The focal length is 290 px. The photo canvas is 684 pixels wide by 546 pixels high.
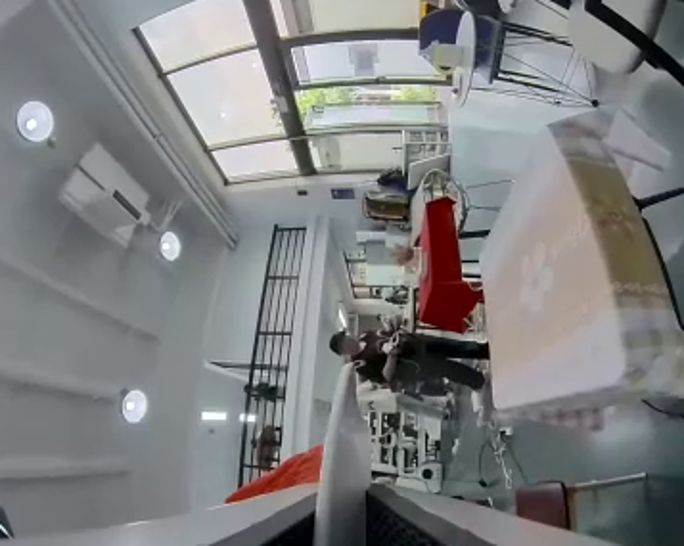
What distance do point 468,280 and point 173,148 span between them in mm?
5364

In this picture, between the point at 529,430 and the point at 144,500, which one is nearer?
the point at 529,430

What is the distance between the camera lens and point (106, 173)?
3.939 meters

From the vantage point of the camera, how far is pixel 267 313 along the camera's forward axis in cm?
598.6

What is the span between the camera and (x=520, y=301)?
29.59 inches

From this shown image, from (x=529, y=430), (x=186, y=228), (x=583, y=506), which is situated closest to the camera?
(x=583, y=506)

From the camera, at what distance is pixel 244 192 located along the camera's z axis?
19.833 ft

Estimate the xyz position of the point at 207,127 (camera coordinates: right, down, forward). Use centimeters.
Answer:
(-240.0, -271.8, 507.5)

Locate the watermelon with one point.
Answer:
(278, 477)

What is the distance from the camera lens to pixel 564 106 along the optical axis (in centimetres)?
146.9

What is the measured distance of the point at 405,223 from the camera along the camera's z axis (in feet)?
18.944

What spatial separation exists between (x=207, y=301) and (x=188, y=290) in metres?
0.583

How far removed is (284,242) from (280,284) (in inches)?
41.12

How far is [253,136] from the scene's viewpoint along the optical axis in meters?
5.241

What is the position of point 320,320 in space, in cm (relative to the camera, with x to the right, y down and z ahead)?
(-42.4, 93.9, 575.7)

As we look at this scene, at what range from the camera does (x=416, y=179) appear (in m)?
4.774

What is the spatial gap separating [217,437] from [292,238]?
4679 millimetres

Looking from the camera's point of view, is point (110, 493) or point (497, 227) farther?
point (110, 493)

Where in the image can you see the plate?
(340,477)
